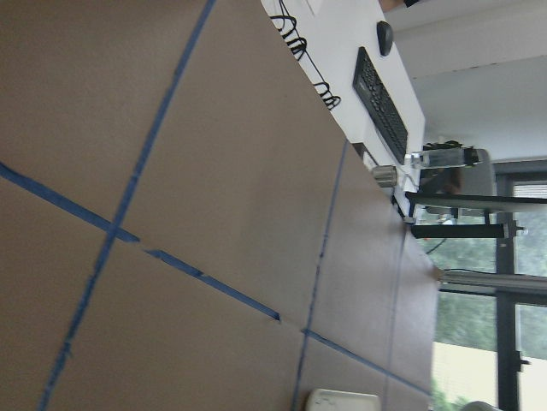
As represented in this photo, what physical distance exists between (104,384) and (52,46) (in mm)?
298

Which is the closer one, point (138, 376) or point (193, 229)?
point (138, 376)

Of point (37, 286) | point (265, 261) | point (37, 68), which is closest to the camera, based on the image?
point (37, 286)

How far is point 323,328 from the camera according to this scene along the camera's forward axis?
536 millimetres

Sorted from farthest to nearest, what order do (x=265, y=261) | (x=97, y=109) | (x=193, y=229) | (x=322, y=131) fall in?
(x=322, y=131), (x=265, y=261), (x=193, y=229), (x=97, y=109)

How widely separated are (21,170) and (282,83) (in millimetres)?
343

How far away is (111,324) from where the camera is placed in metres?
0.350

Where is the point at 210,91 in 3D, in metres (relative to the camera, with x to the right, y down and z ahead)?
(-0.073, -0.135, 0.461)

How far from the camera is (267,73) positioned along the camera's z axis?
529 millimetres

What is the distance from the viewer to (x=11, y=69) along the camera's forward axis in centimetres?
32.5

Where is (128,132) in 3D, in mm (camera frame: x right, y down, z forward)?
(-141, -73, 386)

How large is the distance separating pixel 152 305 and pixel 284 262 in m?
0.179

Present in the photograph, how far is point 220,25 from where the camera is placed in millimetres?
485

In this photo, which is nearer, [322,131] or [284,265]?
[284,265]

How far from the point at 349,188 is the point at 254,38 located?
26.3 centimetres

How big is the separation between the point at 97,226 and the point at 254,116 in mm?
238

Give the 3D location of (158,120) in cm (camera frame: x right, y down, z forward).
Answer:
(-11.9, -9.0, 41.1)

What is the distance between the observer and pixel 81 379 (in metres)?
0.327

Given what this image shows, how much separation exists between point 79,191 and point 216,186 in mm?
146

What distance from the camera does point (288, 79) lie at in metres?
0.556

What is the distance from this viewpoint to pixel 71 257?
33.6 cm

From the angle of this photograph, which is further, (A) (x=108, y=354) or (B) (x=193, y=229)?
(B) (x=193, y=229)

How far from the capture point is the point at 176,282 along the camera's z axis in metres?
0.397
